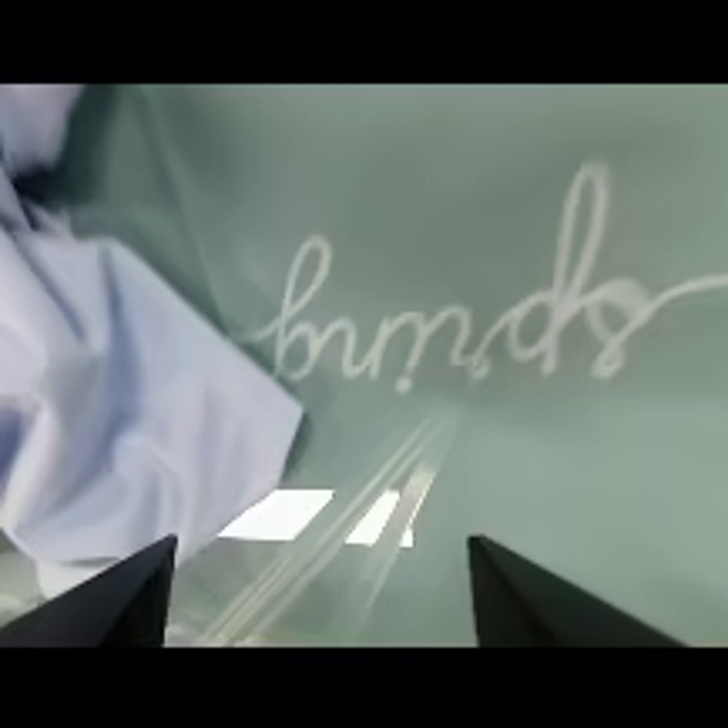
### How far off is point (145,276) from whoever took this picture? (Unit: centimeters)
It's 22.9 cm away.

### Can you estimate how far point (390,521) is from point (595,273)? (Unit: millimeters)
roughly 97 mm

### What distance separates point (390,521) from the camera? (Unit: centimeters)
It's 22.9 cm away.

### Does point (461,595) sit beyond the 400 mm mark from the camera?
no

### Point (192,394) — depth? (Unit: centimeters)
Point (192,394) sits about 23.6 cm away.

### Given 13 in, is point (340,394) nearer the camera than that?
yes

